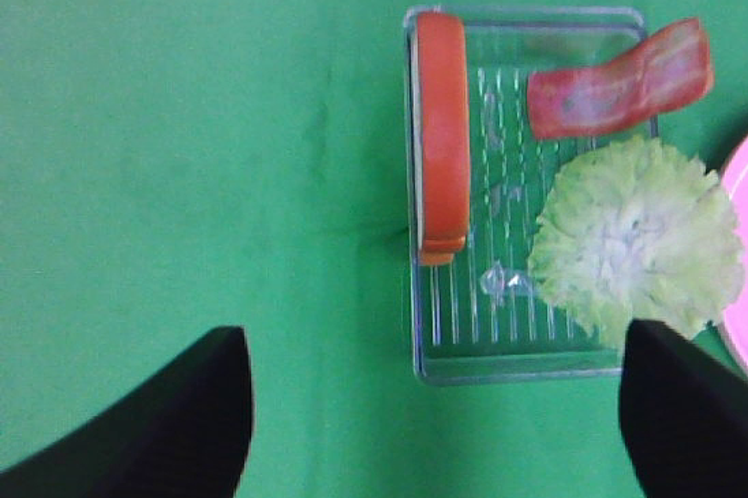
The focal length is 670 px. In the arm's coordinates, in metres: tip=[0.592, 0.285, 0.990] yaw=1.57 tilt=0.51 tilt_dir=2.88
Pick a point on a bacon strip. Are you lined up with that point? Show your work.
Bacon strip: pixel (662, 74)
Going straight down, the gripper lands at: (358, 309)
Error right in the image ≈ 0.151 m
Error up in the image ≈ 0.125 m
Image right, in the arm's axes = (cos(yaw), sin(yaw)) = (cos(1.57), sin(1.57)) = (0.001, 1.000)
Image up, in the arm's axes = (-sin(yaw), cos(yaw)) = (-1.000, 0.001)
Move = error right · image right + error up · image up = 0.151 · (0.001, 1.000) + 0.125 · (-1.000, 0.001) = (-0.125, 0.151) m
Target = tip + move = (0.592, 0.285) + (-0.125, 0.151) = (0.467, 0.436) m
Distance to move = √((-0.125)² + 0.151²) = 0.196 m
Lined up (within 0.02 m)? 0.196 ≥ 0.02, so no
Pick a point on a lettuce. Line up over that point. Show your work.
Lettuce: pixel (635, 240)
Going straight down, the gripper lands at: (358, 309)
Error right in the image ≈ 0.144 m
Error up in the image ≈ 0.039 m
Image right, in the arm's axes = (cos(yaw), sin(yaw)) = (cos(1.57), sin(1.57)) = (0.001, 1.000)
Image up, in the arm's axes = (-sin(yaw), cos(yaw)) = (-1.000, 0.001)
Move = error right · image right + error up · image up = 0.144 · (0.001, 1.000) + 0.039 · (-1.000, 0.001) = (-0.039, 0.144) m
Target = tip + move = (0.592, 0.285) + (-0.039, 0.144) = (0.553, 0.429) m
Distance to move = √((-0.039)² + 0.144²) = 0.149 m
Lined up already (within 0.02 m)? 0.149 ≥ 0.02, so no
